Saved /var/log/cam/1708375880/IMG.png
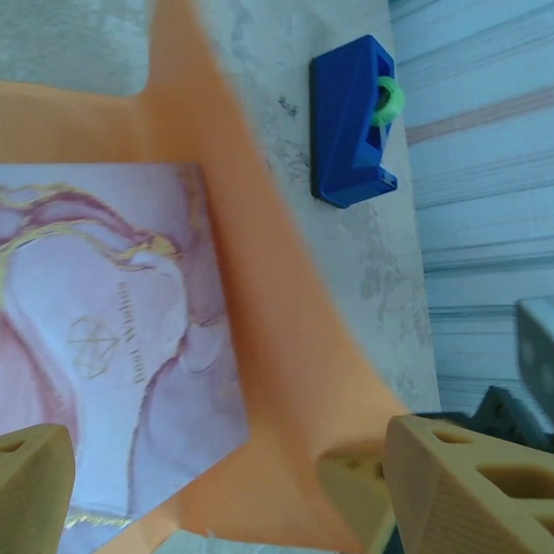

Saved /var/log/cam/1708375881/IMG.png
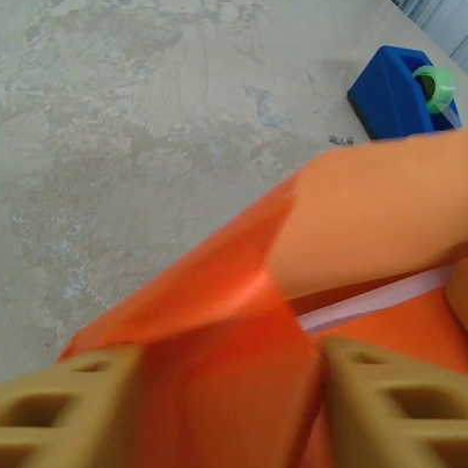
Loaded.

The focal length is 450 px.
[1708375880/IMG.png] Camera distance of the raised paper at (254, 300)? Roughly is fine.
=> It's about 22 cm away.
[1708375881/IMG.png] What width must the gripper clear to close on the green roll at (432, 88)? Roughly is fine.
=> It's about 3 cm across.
